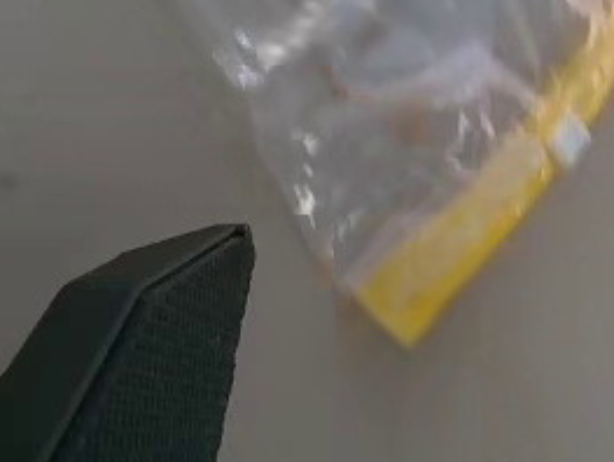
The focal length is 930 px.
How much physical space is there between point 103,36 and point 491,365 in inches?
3.19

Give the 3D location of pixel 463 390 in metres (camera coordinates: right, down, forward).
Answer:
(0.025, 0.025, 0.145)

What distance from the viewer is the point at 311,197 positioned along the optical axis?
12.3 cm

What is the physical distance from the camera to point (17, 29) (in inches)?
3.89

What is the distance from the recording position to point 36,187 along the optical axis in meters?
0.100

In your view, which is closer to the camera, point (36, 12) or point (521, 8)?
point (36, 12)

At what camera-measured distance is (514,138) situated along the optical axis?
15.5 cm

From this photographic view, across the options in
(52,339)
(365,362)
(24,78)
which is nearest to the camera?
(52,339)

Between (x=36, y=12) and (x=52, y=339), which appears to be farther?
(x=36, y=12)

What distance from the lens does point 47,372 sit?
2.86 inches

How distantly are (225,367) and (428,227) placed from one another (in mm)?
51

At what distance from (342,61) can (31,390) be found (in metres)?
0.070

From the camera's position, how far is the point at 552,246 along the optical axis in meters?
0.164

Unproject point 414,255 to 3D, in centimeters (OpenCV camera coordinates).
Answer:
(1.6, 0.4, 13.6)

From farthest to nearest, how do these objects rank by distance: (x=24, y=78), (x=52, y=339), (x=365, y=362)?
(x=365, y=362)
(x=24, y=78)
(x=52, y=339)

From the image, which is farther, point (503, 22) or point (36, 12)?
point (503, 22)

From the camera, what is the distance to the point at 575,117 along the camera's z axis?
170 millimetres

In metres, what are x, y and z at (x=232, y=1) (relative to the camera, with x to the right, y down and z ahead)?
(-0.009, -0.028, 0.115)

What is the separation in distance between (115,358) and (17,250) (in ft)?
0.099

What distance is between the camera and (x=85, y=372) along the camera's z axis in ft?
0.234

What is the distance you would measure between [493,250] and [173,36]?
6.6 centimetres

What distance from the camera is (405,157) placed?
5.33 inches

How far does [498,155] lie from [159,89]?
6.4 centimetres
